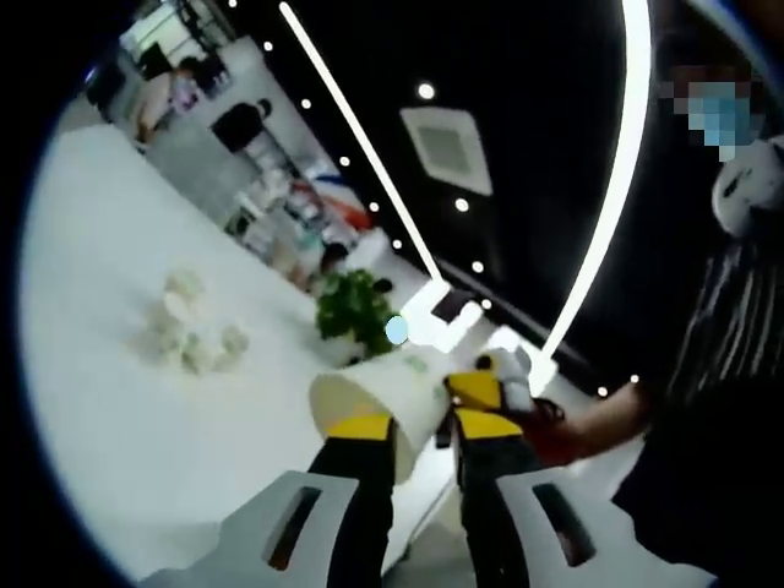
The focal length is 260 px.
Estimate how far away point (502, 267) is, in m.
3.794
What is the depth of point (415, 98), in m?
2.211
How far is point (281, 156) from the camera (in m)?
3.733
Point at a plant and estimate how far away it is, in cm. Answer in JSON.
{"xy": [355, 311], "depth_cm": 73.5}
